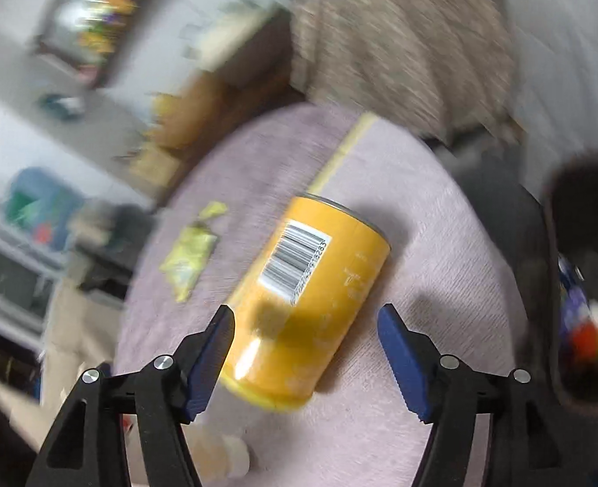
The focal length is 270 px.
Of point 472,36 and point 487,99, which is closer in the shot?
point 472,36

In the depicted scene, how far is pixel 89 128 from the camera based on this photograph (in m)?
0.802

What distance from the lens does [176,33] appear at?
0.748 meters

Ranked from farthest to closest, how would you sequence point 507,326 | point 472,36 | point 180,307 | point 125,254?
point 125,254 → point 472,36 → point 180,307 → point 507,326

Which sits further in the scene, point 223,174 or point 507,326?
point 223,174

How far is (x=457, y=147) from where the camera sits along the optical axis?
784mm

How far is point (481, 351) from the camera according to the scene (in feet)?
0.349

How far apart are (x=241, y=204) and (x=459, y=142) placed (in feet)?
2.678

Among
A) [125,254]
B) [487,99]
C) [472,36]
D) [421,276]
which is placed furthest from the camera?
[125,254]

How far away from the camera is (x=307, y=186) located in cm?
26.1

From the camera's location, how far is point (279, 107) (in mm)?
644

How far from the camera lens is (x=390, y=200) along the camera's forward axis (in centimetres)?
18.6

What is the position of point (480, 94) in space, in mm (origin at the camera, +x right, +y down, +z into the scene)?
(507, -416, 543)

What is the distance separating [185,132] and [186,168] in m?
0.117

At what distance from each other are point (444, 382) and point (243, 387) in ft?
0.337

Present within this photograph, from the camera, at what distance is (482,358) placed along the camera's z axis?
0.343ft

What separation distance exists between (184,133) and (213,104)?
0.421ft

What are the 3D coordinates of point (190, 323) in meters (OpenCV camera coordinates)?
(-0.138, 0.101, 0.314)

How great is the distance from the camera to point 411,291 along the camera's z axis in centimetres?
14.9

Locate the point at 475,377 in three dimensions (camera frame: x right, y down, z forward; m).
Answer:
(0.055, 0.043, 0.064)

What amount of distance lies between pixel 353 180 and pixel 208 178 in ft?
1.168

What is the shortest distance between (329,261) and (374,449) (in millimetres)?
115
